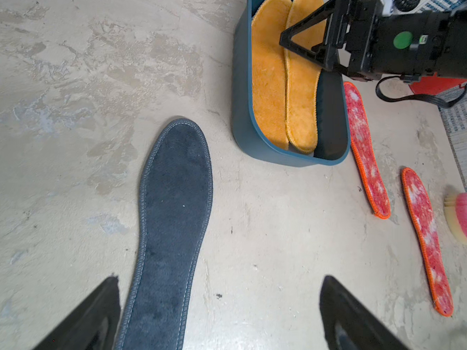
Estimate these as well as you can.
### What's the approach distance from the fingertips to the teal storage box at (241, 122) (centimetres)? Roughly is fine. Number only.
21

### hmm, the teal storage box at (241, 122)... left of my hand or right?
right

### Tell me the along-axis distance from the gripper's tips to the dark grey insole at (172, 203). In centimetres, please. Roughly is fine. Number only.
14

### Do I correct left or right to get aligned with the dark grey insole at (172, 203)?
left

